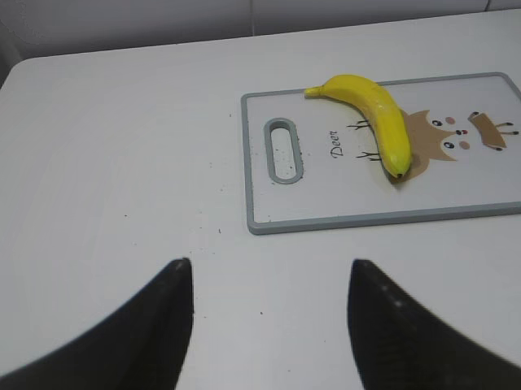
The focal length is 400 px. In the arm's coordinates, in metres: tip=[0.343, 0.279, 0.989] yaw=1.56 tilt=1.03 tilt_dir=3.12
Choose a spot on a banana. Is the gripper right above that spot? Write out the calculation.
Banana: at (356, 91)
Spot straight below the gripper: below the picture
Error right in the picture ≈ 0.113 m
Error up in the picture ≈ 0.346 m
Picture right, in the arm's axes = (cos(yaw), sin(yaw)) = (cos(1.56), sin(1.56)) = (0.011, 1.000)
Picture up, in the arm's axes = (-sin(yaw), cos(yaw)) = (-1.000, 0.011)
Move = error right × picture right + error up × picture up = 0.113 × (0.011, 1.000) + 0.346 × (-1.000, 0.011) = (-0.345, 0.117) m
Goal = tip + move = (0.343, 0.279) + (-0.345, 0.117) = (-0.002, 0.396) m
Length of the move = √((-0.345)² + 0.117²) = 0.364 m
Lined up (within 0.02 m)? 0.364 ≥ 0.02, so no
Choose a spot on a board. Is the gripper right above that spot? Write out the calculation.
Board: at (315, 175)
Spot straight below the gripper: below the picture
Error right in the picture ≈ 0.058 m
Error up in the picture ≈ 0.237 m
Picture right, in the arm's axes = (cos(yaw), sin(yaw)) = (cos(1.56), sin(1.56)) = (0.011, 1.000)
Picture up, in the arm's axes = (-sin(yaw), cos(yaw)) = (-1.000, 0.011)
Move = error right × picture right + error up × picture up = 0.058 × (0.011, 1.000) + 0.237 × (-1.000, 0.011) = (-0.236, 0.061) m
Goal = tip + move = (0.343, 0.279) + (-0.236, 0.061) = (0.107, 0.340) m
Length of the move = √((-0.236)² + 0.061²) = 0.244 m
Lined up (within 0.02 m)? 0.244 ≥ 0.02, so no
